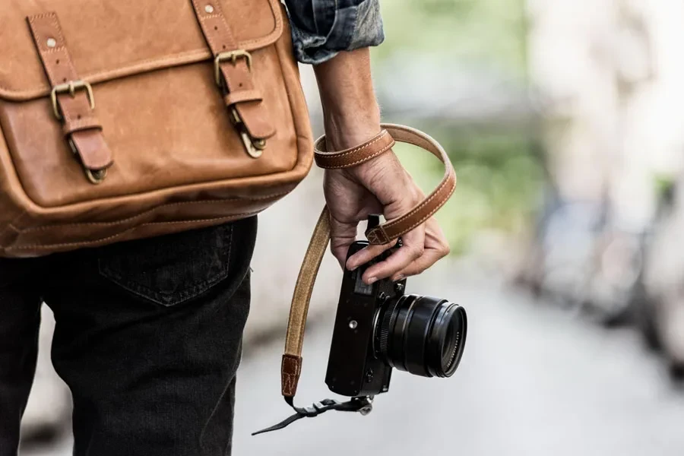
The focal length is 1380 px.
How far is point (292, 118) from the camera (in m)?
0.93
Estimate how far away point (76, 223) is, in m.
0.85
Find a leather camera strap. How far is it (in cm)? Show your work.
Position in the image: (375, 233)
Opposite edges: (270, 429), (405, 126)
Span in pixels = √((405 - 270)² + (429 - 126)²) = 332 px
Physical span ≈ 25.2 cm
Distance from the camera = focal length · physical span / span in pixels = 1380 · 25.2 / 332 = 104.7 cm
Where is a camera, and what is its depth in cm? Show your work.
Position in the image: (391, 333)
Opposite edges: (333, 339), (467, 327)
Span in pixels = √((467 - 333)² + (339 - 327)²) = 135 px
Physical span ≈ 10.4 cm
Distance from the camera = focal length · physical span / span in pixels = 1380 · 10.4 / 135 = 106.3 cm
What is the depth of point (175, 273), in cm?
89.4
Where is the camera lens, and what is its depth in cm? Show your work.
Position in the image: (421, 335)
Opposite edges: (376, 326), (464, 343)
Span in pixels = √((464 - 376)² + (343 - 326)²) = 90 px
Physical span ≈ 7.0 cm
Distance from the camera = focal length · physical span / span in pixels = 1380 · 7.0 / 90 = 107.3 cm
